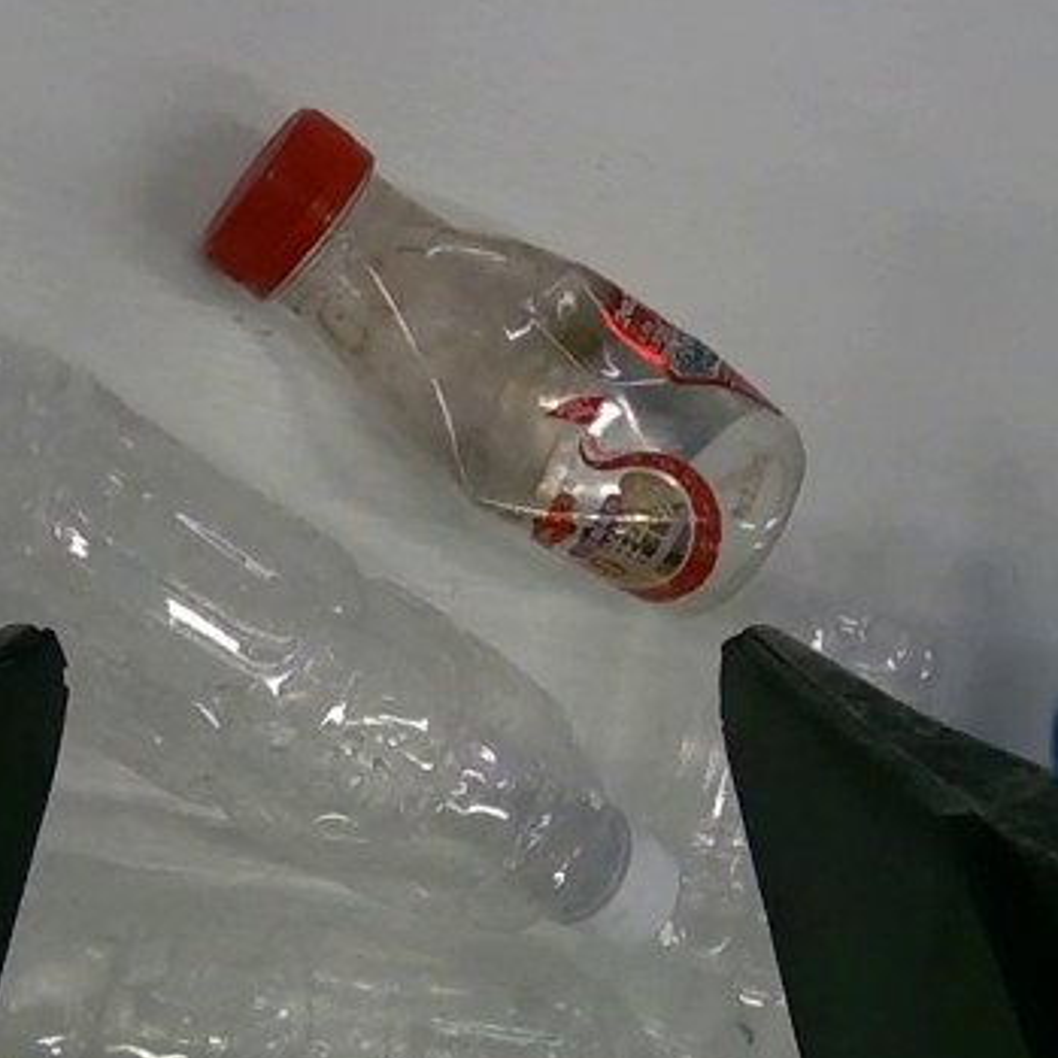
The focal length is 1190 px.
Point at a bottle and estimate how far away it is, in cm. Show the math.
Location: (589, 422)
Edges: (235, 192), (774, 542)
Size in the image = sqrt((774 - 235)^2 + (542 - 192)^2) = 643 px
Physical size: about 14.5 cm
Depth = focal length * physical size / size in the image = 1190 * 14.5 / 643 = 26.8 cm
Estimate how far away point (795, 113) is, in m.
0.34
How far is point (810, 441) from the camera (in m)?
0.35
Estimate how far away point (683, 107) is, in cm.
31.9
